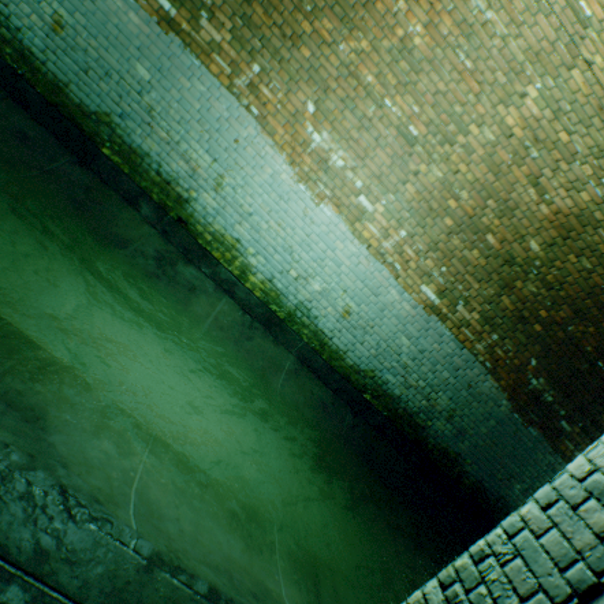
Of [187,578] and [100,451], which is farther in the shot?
[100,451]

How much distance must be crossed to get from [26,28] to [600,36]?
5.95 m

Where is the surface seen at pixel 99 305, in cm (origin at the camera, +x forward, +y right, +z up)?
(425, -195, -4)

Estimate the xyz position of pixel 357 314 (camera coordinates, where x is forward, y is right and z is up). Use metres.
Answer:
(6.42, 0.82, -0.20)

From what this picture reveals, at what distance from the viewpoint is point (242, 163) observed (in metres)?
5.74

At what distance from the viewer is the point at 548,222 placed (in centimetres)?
555

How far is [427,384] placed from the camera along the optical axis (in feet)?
22.3

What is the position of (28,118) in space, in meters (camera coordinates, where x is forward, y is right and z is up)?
(5.23, -3.21, 2.15)

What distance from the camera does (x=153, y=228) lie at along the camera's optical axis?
5.71m

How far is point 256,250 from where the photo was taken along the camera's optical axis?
6072 millimetres

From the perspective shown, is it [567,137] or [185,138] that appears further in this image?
[185,138]

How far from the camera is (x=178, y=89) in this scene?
5459 mm

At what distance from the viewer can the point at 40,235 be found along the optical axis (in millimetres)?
4386

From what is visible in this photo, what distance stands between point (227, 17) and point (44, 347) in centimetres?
430

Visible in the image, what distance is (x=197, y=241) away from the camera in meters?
5.95

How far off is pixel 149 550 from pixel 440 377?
5.58m

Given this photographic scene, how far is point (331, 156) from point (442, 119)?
1.41 m

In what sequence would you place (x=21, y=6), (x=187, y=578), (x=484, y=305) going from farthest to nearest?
(x=484, y=305) → (x=21, y=6) → (x=187, y=578)

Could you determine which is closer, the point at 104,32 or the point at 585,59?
the point at 585,59

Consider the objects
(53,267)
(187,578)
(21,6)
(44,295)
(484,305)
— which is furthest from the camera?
(484,305)

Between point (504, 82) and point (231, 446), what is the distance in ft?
15.5

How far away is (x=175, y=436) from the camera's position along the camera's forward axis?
363 centimetres

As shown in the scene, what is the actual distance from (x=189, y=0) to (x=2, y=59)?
89.7 inches
